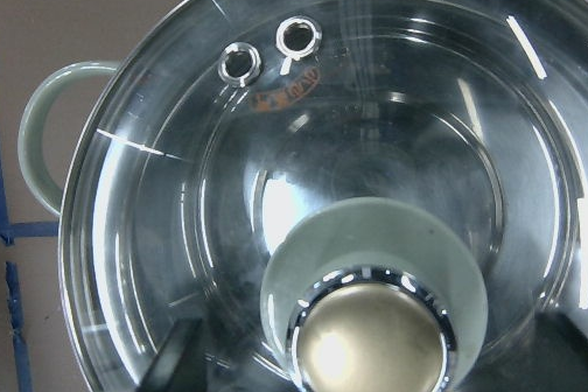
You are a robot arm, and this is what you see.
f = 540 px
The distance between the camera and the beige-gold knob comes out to 13.8 cm.
